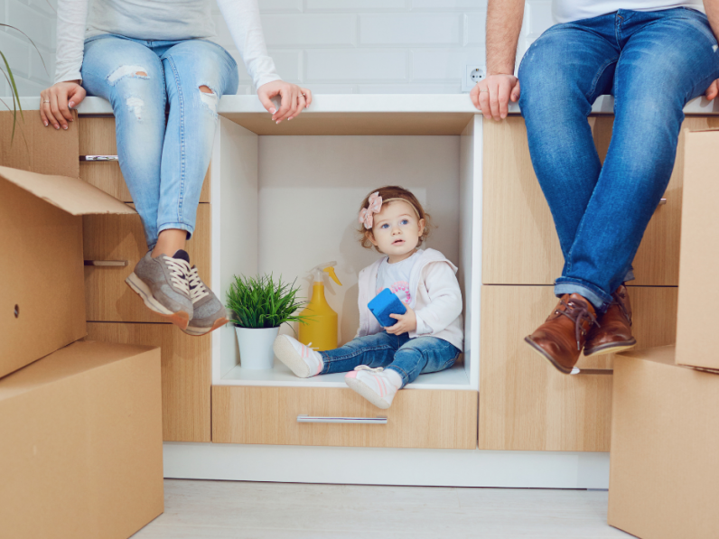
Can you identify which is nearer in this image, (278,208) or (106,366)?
(106,366)

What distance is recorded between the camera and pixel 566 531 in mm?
1003

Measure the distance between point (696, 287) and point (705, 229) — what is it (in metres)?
0.08

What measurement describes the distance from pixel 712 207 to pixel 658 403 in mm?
314

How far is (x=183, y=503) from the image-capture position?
1.08 m

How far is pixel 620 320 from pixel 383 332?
60 centimetres

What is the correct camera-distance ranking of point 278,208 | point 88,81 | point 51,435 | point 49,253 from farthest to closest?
point 278,208, point 88,81, point 49,253, point 51,435

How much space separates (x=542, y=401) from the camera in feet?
3.71

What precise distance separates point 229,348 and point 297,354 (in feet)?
0.57

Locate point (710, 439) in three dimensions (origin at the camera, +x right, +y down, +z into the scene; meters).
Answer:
(0.51, 0.25, 0.85)

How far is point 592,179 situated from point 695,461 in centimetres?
47

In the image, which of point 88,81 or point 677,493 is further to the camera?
point 88,81

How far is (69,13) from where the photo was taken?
1110 millimetres

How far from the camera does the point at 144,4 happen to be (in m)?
1.20

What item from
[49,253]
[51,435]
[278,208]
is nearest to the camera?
[51,435]

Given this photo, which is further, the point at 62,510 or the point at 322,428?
the point at 322,428

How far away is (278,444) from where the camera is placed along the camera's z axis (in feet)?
3.82

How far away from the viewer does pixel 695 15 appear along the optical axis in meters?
1.06

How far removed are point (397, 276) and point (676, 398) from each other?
0.66 meters

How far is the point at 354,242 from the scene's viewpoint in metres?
1.58

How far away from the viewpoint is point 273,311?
1263 millimetres

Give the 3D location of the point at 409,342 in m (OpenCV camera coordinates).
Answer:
(0.11, 0.16, 1.26)

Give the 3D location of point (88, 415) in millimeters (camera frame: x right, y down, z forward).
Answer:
(-400, 216, 830)
